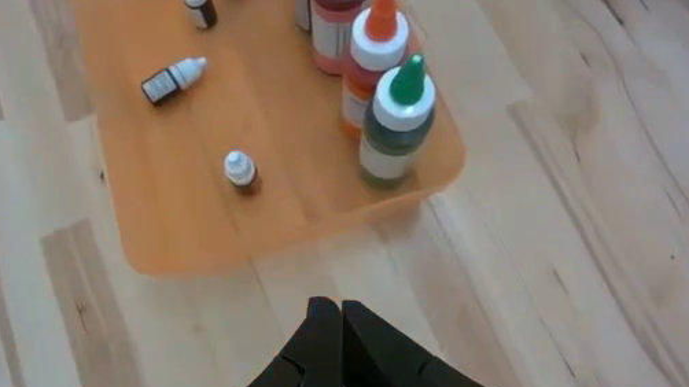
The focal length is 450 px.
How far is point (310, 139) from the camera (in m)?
0.309
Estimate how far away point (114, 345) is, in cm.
29.2
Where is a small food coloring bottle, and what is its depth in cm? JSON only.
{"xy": [382, 32], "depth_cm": 20.8}
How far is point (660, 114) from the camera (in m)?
0.294
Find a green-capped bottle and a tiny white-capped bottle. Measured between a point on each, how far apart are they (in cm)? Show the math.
Green-capped bottle: at (400, 114), depth ≈ 20.5 cm
Tiny white-capped bottle: at (174, 78), depth ≈ 30.6 cm
Difference across the image ≈ 14.1 cm
Depth difference = 30.6 - 20.5 = 10.1 cm
Total distance = √(difference across the image² + depth difference²) = √(14.1² + 10.1²) = 17.3 cm
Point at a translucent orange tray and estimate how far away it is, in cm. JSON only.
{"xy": [260, 107], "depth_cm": 31.7}
